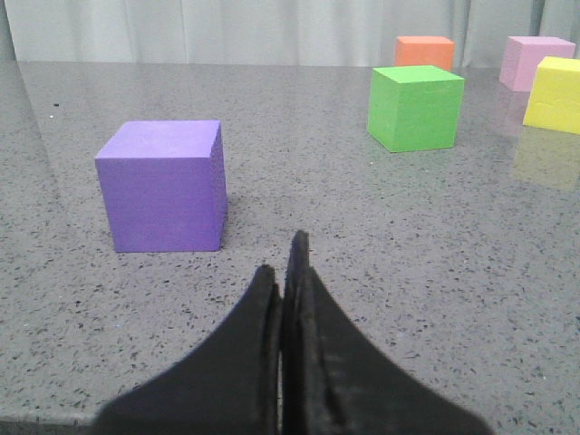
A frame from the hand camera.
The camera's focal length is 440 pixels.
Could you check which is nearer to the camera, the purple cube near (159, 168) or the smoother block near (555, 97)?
It looks like the purple cube is nearer.
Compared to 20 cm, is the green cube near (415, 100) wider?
No.
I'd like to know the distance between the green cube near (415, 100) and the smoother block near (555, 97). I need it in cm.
Approximately 16.2 cm.
